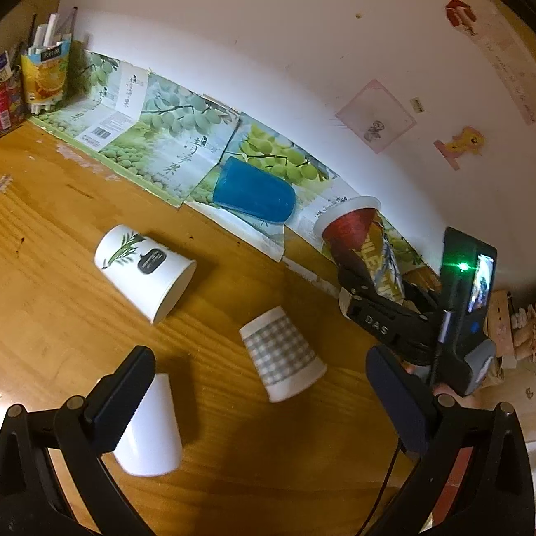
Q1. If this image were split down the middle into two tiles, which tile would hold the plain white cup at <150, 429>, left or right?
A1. left

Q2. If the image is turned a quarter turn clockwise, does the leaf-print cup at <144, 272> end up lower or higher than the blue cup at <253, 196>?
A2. higher

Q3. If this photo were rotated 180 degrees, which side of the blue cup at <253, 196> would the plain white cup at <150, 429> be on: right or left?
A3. right

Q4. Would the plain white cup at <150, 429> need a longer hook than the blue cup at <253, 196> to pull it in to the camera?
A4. no

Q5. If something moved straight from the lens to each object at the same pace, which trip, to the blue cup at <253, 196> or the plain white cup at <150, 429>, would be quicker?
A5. the plain white cup

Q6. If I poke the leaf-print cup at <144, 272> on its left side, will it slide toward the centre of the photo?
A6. yes

